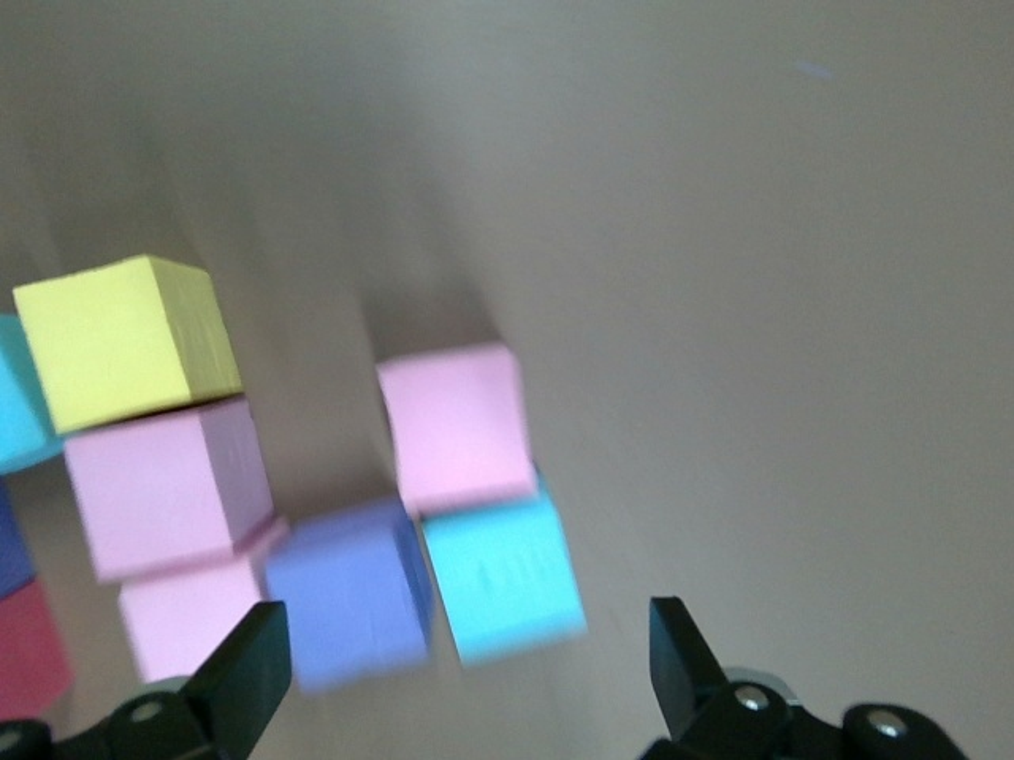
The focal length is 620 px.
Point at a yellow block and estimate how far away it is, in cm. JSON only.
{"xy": [129, 341], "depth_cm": 26.6}
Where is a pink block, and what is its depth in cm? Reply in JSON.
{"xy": [170, 486], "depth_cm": 26.8}
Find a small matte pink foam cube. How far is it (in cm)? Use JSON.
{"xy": [181, 613], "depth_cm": 27.4}
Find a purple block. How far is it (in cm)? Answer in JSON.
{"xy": [350, 578], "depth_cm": 27.7}
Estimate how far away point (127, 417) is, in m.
0.27
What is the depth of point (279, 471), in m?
0.33
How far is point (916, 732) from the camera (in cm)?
9.2
